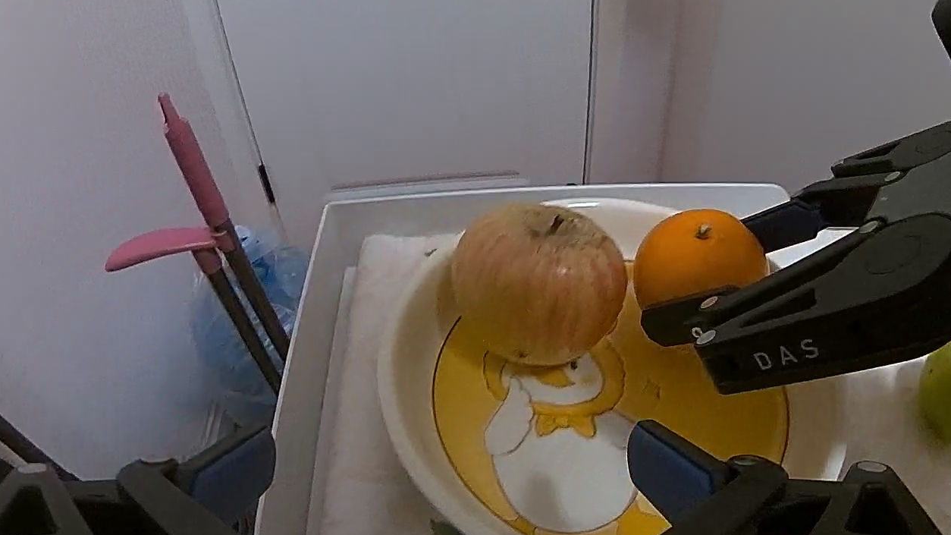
Which half, bottom or top, does the white tray at (x=318, y=321) occupy after the frame is given a three-quarter turn anticlockwise? top
Which border of the frame, left or right, lies nearest the white tray at (x=318, y=321)? left
